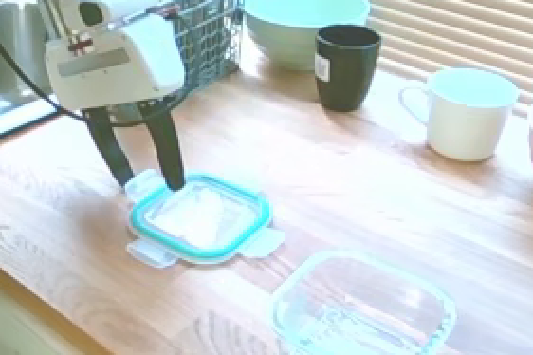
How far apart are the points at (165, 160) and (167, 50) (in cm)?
11.7
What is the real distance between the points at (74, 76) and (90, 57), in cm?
4.3
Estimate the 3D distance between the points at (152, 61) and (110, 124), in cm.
15.2
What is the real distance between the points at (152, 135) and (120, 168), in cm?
9.8
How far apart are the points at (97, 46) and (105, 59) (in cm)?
1.5
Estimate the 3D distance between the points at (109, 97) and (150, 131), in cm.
6.0
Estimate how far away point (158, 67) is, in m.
0.689
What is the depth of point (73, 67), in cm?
79.6
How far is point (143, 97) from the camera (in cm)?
72.8
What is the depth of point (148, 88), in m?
0.699
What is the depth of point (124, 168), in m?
0.826
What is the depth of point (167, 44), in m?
0.699
